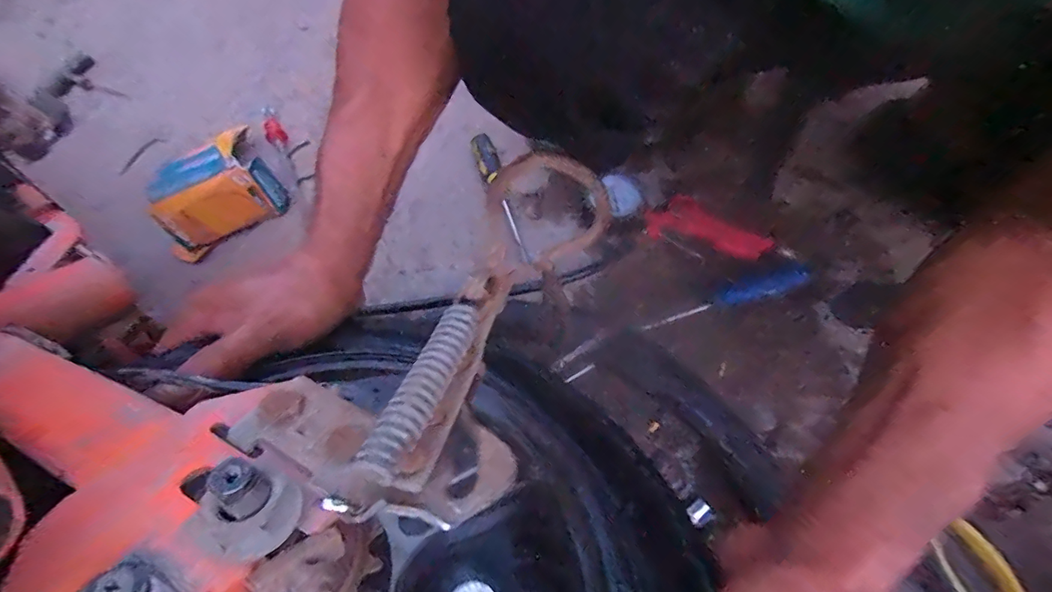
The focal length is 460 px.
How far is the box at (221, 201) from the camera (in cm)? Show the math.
Edges: (159, 226), (285, 154)
Real size: about 16.9 cm
Size in the image = sqrt((285 - 159)^2 + (226 - 154)^2) = 145 px
Distance from the camera = focal length * real size / size in the image = 460 * 16.9 / 145 = 53.6 cm
